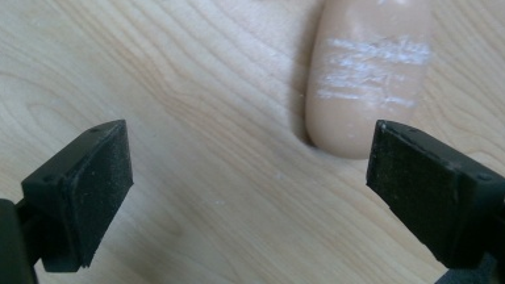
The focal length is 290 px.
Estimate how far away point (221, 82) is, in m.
0.151
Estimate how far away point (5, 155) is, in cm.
14.5
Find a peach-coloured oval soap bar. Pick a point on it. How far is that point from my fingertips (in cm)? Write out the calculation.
Where the fingertips would meet: pixel (256, 142), depth ≈ 11.2 cm
Peach-coloured oval soap bar: pixel (370, 57), depth ≈ 13.0 cm
Ahead = object depth - fingertip depth = 13.0 - 11.2 = 1.8 cm
Right of the fingertips ≈ 5.4 cm
Down from the fingertips ≈ -3.8 cm
Total distance = √(ahead² + right² + down²) = √(1.8² + 5.4² + (-3.8)²) = 6.8 cm
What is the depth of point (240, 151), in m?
0.158
